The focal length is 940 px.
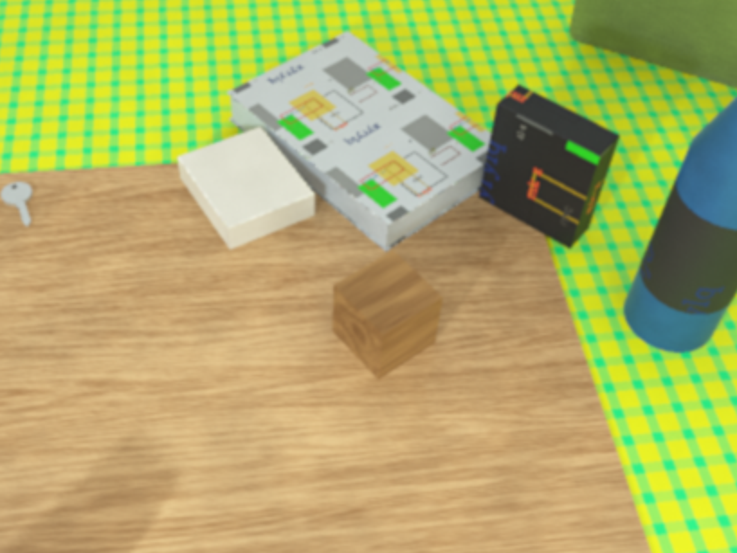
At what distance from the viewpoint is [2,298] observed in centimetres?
60.1

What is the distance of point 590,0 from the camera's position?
765mm

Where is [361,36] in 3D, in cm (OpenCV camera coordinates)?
(-0.6, -20.1, 80.0)

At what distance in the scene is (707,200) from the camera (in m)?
0.509

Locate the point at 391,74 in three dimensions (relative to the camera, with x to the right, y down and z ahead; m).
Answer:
(0.018, -0.154, 0.723)

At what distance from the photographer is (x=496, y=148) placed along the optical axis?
2.092 feet

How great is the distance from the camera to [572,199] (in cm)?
62.1

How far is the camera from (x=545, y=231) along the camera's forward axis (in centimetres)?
65.5

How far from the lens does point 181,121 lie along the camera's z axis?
721 mm

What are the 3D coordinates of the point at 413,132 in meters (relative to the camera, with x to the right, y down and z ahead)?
(0.032, -0.104, 0.682)

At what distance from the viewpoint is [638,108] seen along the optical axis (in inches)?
29.75

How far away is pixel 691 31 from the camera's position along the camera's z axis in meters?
0.748
